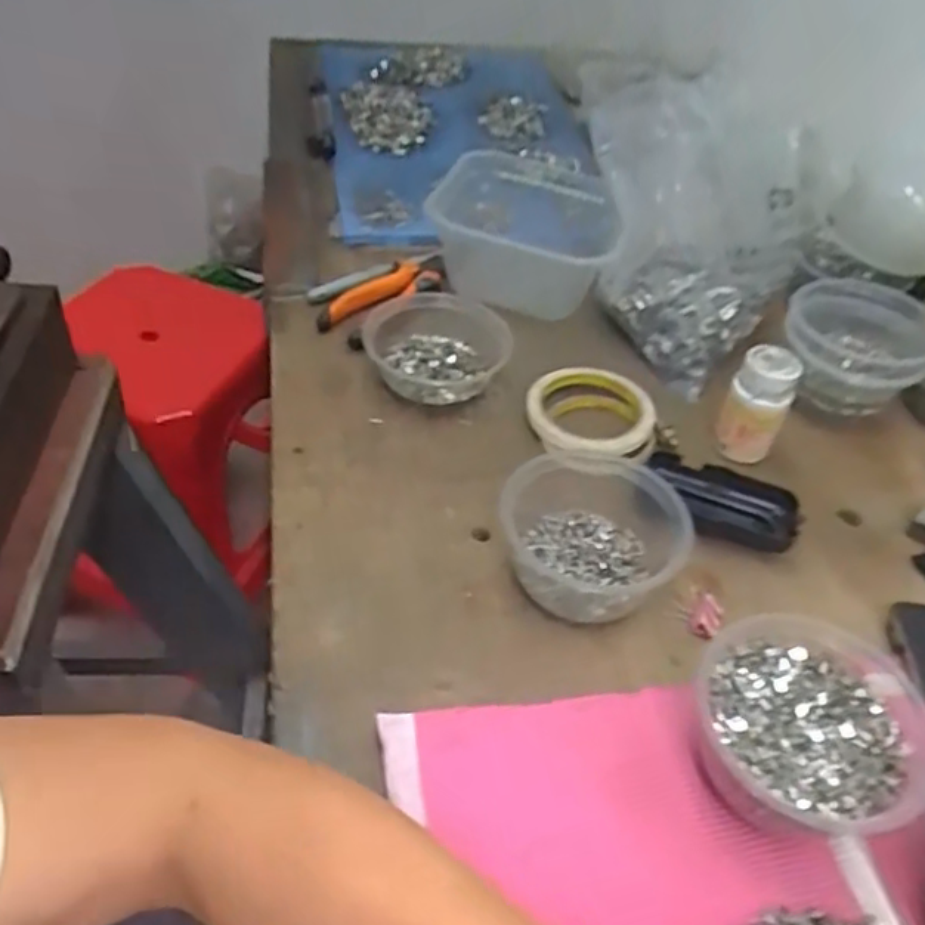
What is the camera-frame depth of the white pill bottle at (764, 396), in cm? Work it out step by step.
Opposite edges: (783, 347), (731, 461)
Physical size across the view ≈ 9.4 cm
Size in the image = √((783 - 731)² + (461 - 347)²) = 125 px
Focal length ≈ 850 px
Distance from the camera = focal length · physical size / size in the image = 850 · 9.4 / 125 = 63.9 cm
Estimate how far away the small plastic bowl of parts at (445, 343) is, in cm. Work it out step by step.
Opposite edges: (361, 343), (513, 343)
Physical size across the view ≈ 12.2 cm
Size in the image = 513 - 361 = 152 px
Distance from the camera = focal length · physical size / size in the image = 850 · 12.2 / 152 = 68.2 cm
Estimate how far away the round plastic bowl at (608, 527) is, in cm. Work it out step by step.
Opposite edges: (504, 537), (695, 537)
Physical size across the view ≈ 12.4 cm
Size in the image = 695 - 504 = 191 px
Distance from the camera = focal length · physical size / size in the image = 850 · 12.4 / 191 = 55.2 cm
